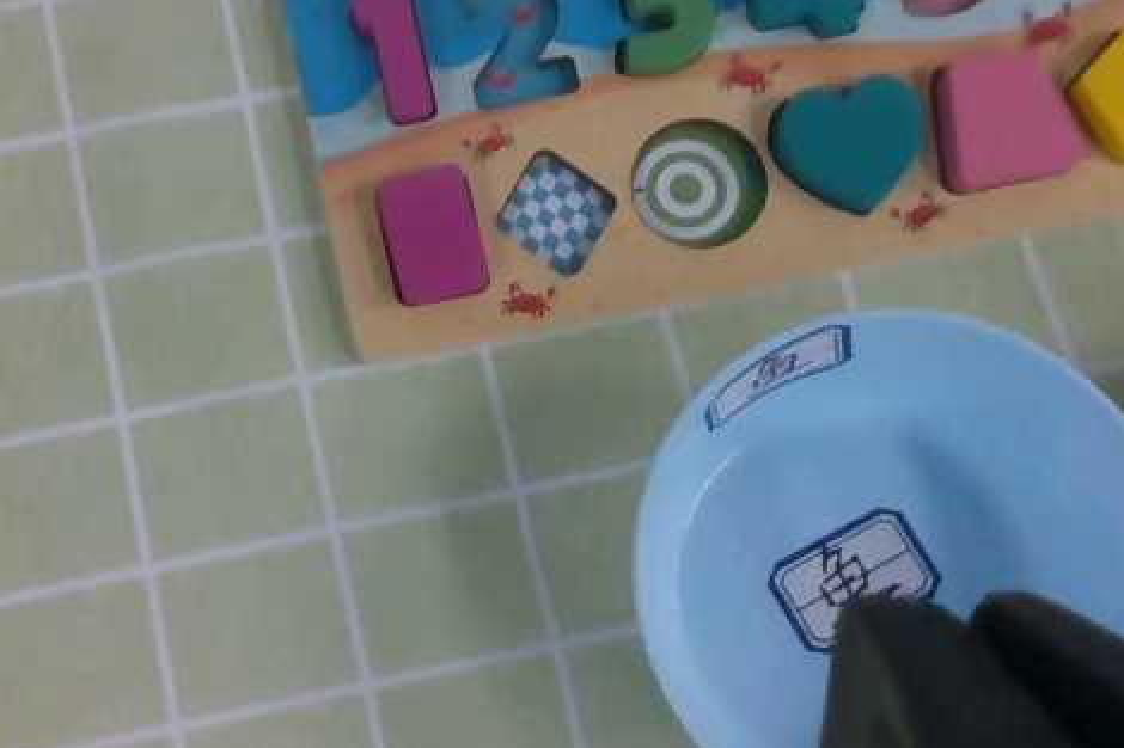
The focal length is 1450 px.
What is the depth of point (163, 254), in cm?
39.3
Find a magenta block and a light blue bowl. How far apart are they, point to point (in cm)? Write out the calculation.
Magenta block: pixel (426, 206), depth ≈ 38.3 cm
Light blue bowl: pixel (909, 452), depth ≈ 36.8 cm
Gap in the image plane ≈ 13.7 cm
Depth gap = 38.3 − 36.8 = 1.5 cm
Straight-line distance = √(gap in the image plane² + depth gap²) = √(13.7² + 1.5²) = 13.8 cm
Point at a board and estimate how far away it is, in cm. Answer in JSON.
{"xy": [632, 58], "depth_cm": 39.2}
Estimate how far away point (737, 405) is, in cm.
33.1
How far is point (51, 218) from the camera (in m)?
0.396
